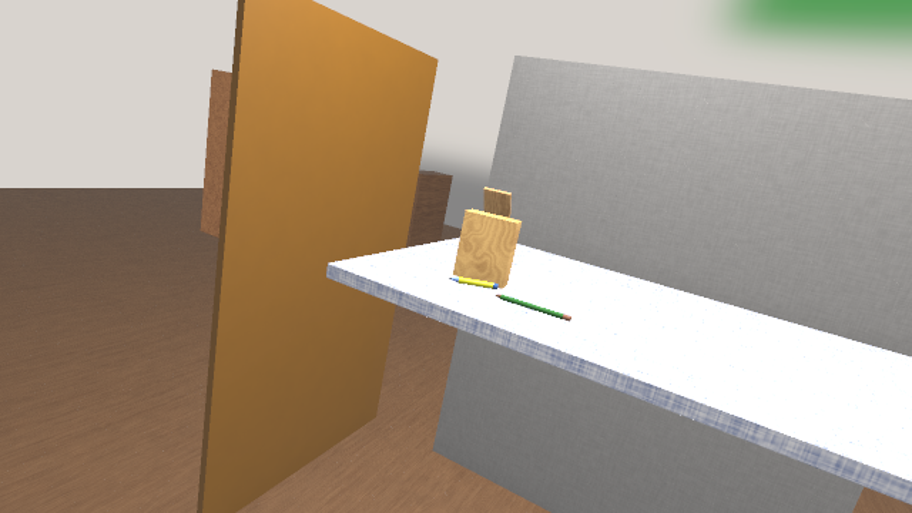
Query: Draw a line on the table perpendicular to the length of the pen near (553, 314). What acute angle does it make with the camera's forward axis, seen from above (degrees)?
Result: Approx. 25 deg
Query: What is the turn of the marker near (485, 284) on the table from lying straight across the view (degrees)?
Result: Approx. 2 deg
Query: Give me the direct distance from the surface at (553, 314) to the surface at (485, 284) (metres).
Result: Approx. 0.15 m
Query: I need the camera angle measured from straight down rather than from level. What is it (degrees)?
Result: Approx. 76 deg
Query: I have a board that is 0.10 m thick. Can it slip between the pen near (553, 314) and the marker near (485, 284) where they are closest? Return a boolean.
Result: False
